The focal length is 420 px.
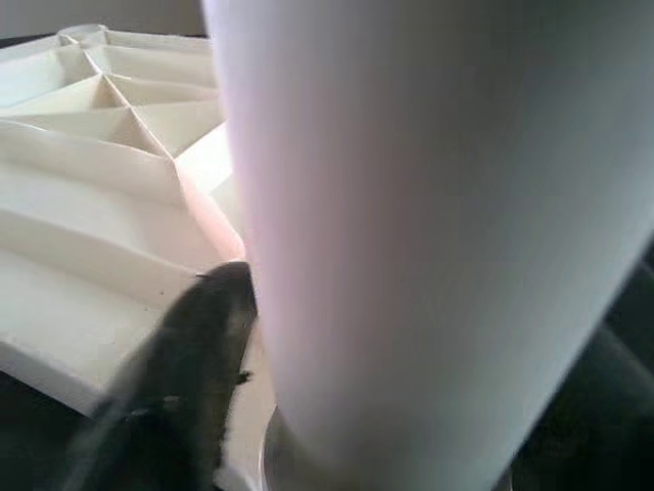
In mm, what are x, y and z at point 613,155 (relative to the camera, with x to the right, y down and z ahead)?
(32, -9, 45)

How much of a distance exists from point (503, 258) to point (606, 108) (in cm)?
1.9

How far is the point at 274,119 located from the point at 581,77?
3.2cm

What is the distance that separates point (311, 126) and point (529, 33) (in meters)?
0.02

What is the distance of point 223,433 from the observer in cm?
6.2

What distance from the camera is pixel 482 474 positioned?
0.06 m

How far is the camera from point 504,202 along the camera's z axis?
0.148 ft

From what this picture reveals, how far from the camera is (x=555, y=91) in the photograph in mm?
40

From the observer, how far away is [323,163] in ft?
0.15

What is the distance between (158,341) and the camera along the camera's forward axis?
0.06 meters

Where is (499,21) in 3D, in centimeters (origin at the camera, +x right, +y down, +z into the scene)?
(1.5, -1.9, 3.7)

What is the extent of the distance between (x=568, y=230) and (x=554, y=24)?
0.02 m

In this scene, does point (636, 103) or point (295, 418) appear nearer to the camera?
point (636, 103)

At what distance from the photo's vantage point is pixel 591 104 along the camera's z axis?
4.1 cm

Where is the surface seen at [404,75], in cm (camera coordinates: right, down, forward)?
(0.8, -1.6, 4.0)

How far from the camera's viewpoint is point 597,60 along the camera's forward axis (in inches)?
1.55

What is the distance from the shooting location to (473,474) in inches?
2.36

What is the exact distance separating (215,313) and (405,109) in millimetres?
49

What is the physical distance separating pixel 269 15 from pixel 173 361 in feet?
0.16

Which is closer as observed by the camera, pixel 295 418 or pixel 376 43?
pixel 376 43

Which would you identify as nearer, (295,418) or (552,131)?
(552,131)
